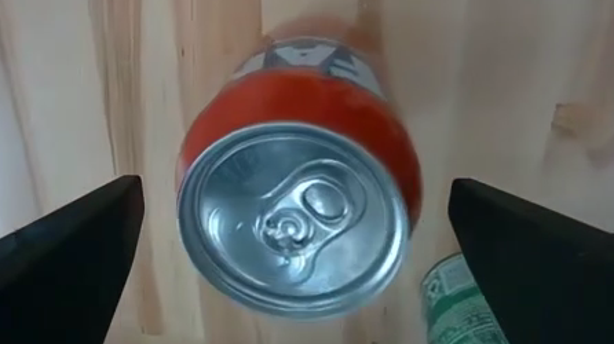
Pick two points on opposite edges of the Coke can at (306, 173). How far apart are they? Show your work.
Actual size ~ 5.9 cm
Edge pixels: (180, 228), (406, 130)
Apparent size = sqrt((406 - 180)**2 + (228 - 130)**2) = 246 px
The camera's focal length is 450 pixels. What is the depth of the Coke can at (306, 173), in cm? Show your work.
Distance from the camera = focal length * actual size / apparent size = 450 * 5.9 / 246 = 10.8 cm
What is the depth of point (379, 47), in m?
0.20
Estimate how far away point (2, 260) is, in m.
0.06
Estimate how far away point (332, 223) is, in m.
0.10
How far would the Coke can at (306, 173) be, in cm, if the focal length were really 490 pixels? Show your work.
Distance from the camera = focal length * actual size / apparent size = 490 * 5.9 / 246 = 11.8 cm
